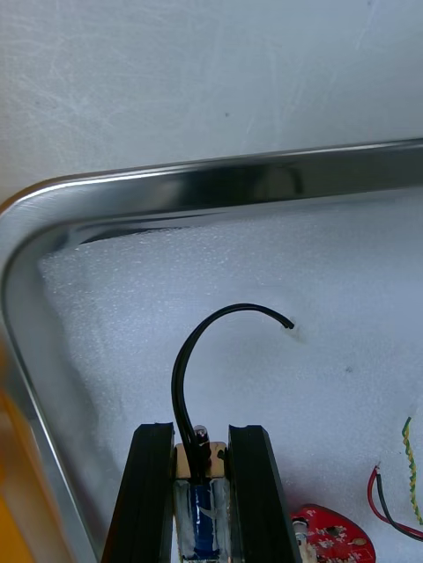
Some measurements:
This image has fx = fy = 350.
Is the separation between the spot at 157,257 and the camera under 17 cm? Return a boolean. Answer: True
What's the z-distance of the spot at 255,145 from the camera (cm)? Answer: The camera is 11.2 cm from the spot at 255,145.
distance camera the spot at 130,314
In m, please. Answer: Around 0.131 m.
